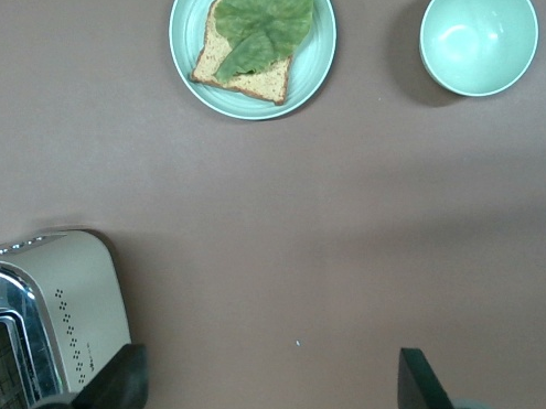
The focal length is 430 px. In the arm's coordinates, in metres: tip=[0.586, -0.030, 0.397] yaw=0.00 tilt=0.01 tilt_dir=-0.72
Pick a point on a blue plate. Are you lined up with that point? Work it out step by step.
Blue plate: pixel (314, 53)
Going straight down, the gripper lands at: (289, 227)
Error right in the image: about 0.037 m
Error up in the image: about 0.219 m
Image right, in the arm's axes = (cos(yaw), sin(yaw)) = (cos(0.00), sin(0.00)) = (1.000, 0.000)
Image up, in the arm's axes = (-sin(yaw), cos(yaw)) = (0.000, 1.000)
Move = error right * image right + error up * image up = 0.037 * (1.000, 0.000) + 0.219 * (0.000, 1.000) = (0.037, 0.219) m
Target = tip + move = (0.586, -0.030) + (0.037, 0.219) = (0.623, 0.189) m
Distance to move = sqrt(0.037^2 + 0.219^2) = 0.222 m
Lined up (within 0.02 m)? 0.222 >= 0.02, so no
